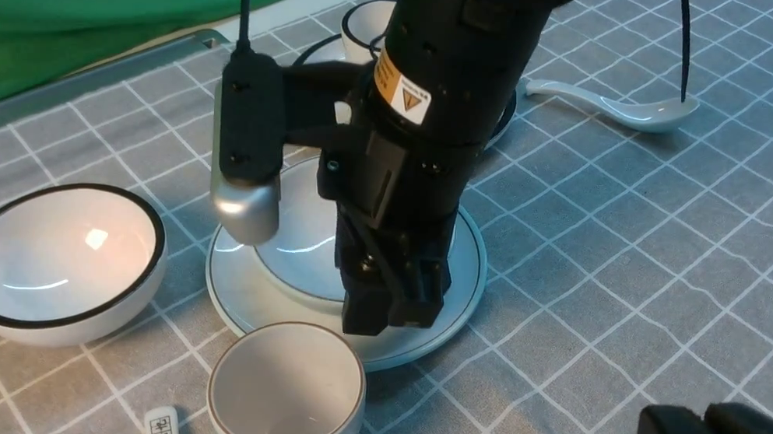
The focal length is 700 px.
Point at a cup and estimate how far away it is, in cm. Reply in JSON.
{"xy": [286, 380], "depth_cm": 35.9}
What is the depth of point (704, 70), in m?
0.661
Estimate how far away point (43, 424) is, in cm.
38.8
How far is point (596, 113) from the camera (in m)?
0.609
